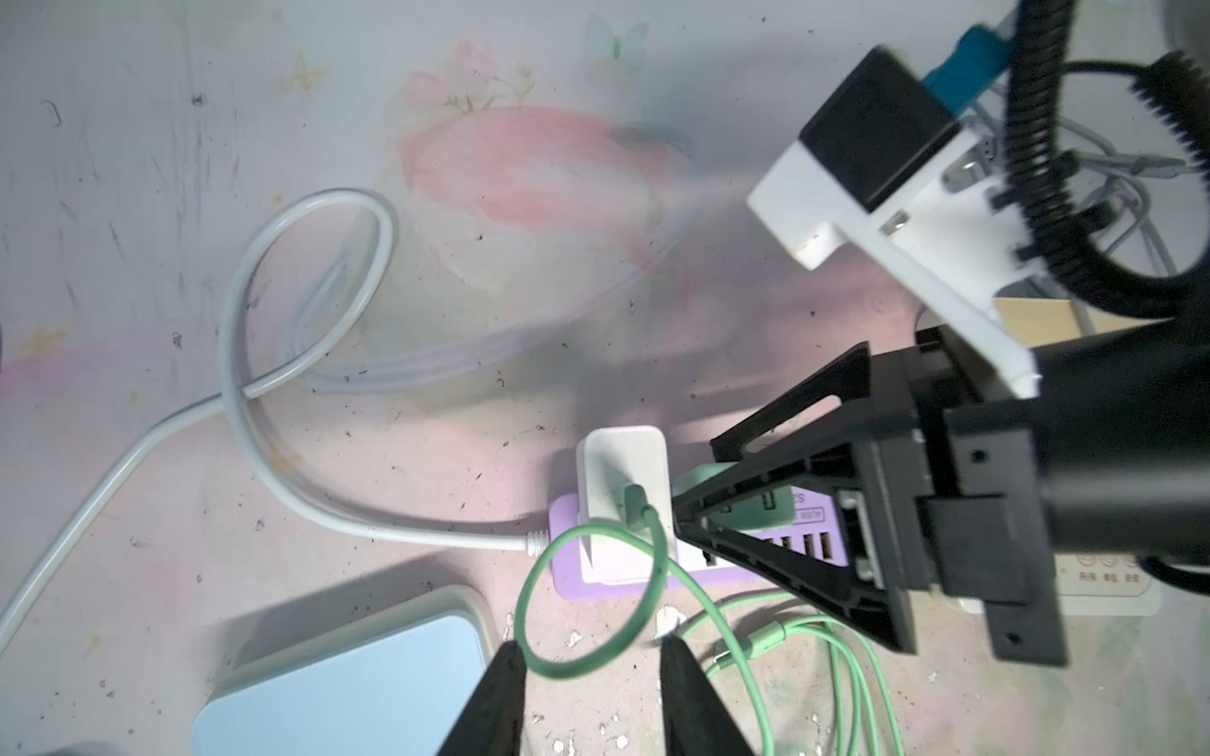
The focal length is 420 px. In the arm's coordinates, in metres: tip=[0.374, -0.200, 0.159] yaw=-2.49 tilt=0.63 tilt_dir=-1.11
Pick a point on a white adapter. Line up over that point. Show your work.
White adapter: at (626, 470)
Where the gripper would land: (561, 551)
Offset right in the picture ≈ 0.023 m
Offset up in the picture ≈ 0.037 m
Picture right, in the arm's axes = (cos(yaw), sin(yaw)) = (cos(-2.49), sin(-2.49)) = (-0.795, -0.606)
Picture up, in the arm's axes = (-sin(yaw), cos(yaw)) = (0.606, -0.795)
Move = offset right · picture right + offset up · picture up = 0.023 · (-0.795, -0.606) + 0.037 · (0.606, -0.795) = (0.004, -0.043) m
New position = tip + move = (0.374, -0.200) + (0.004, -0.043) = (0.378, -0.243) m
Length of the move = √(0.004² + (-0.043)²) = 0.043 m
Lined up before the move (within 0.02 m)? 0.043 ≥ 0.02, so no
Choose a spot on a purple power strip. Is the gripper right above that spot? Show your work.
Purple power strip: at (565, 583)
Where the gripper would land: (561, 551)
Offset right in the picture ≈ 0.002 m
Offset up in the picture ≈ -0.015 m
Picture right, in the arm's axes = (cos(yaw), sin(yaw)) = (cos(-2.49), sin(-2.49)) = (-0.795, -0.606)
Picture up, in the arm's axes = (-sin(yaw), cos(yaw)) = (0.606, -0.795)
Move = offset right · picture right + offset up · picture up = 0.002 · (-0.795, -0.606) + (-0.015) · (0.606, -0.795) = (-0.011, 0.011) m
New position = tip + move = (0.374, -0.200) + (-0.011, 0.011) = (0.363, -0.189) m
Length of the move = √((-0.011)² + 0.011²) = 0.016 m
Lined up (within 0.02 m)? 0.016 < 0.02, so yes
